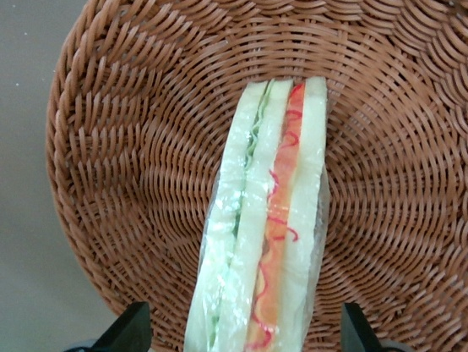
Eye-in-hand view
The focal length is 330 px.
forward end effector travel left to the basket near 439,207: 5 cm.
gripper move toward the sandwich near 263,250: Right: 1 cm, up: 4 cm, back: 2 cm.
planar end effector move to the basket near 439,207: Right: 12 cm, up: 4 cm.
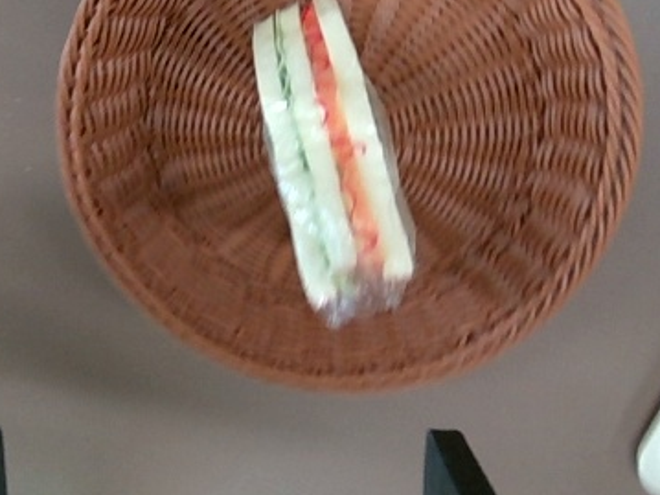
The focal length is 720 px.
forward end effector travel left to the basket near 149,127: 26 cm.
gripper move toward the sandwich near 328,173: Right: 4 cm, up: 4 cm, forward: 16 cm.
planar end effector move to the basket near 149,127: Left: 6 cm, up: 6 cm.
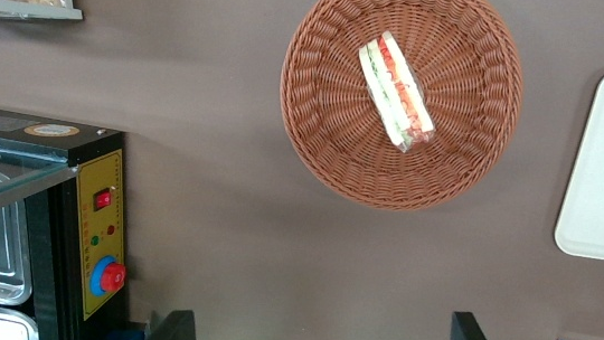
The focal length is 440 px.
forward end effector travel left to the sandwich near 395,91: 34 cm.
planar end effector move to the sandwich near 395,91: Right: 6 cm, up: 10 cm.
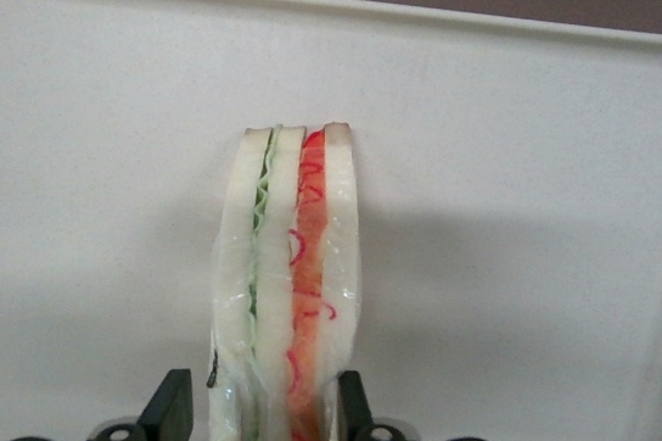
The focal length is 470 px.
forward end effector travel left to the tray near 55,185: 6 cm.
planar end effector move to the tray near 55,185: Left: 10 cm, up: 7 cm.
